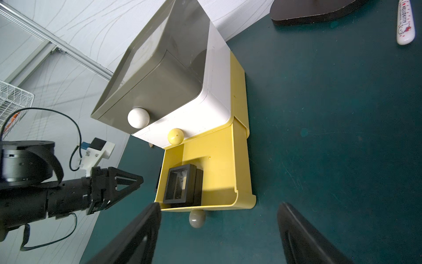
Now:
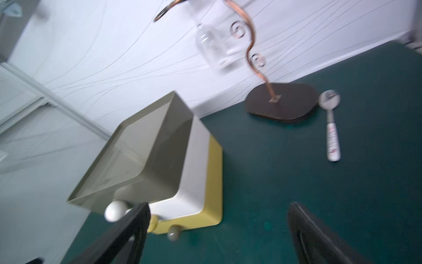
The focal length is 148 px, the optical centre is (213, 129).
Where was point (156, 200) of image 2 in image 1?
[178, 104]
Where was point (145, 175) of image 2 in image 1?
[158, 60]
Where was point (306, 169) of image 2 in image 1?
[357, 66]
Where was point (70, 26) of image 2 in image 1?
out of view
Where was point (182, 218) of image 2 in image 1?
[210, 132]
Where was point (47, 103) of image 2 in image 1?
[56, 48]
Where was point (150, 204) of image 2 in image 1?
[172, 113]
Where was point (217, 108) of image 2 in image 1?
[236, 31]
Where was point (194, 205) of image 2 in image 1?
[221, 113]
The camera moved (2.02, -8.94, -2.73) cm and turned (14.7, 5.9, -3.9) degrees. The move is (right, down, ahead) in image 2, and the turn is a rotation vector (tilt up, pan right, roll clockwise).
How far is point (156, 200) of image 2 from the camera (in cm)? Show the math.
Match in image 1: (178, 104)
Lens distortion: small, but non-square pixels can throw off triangulation
Depth ≈ 23.5 cm
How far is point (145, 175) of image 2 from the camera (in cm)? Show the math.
Match in image 1: (158, 60)
Lens distortion: small, but non-square pixels can throw off triangulation
Depth ≈ 19.8 cm
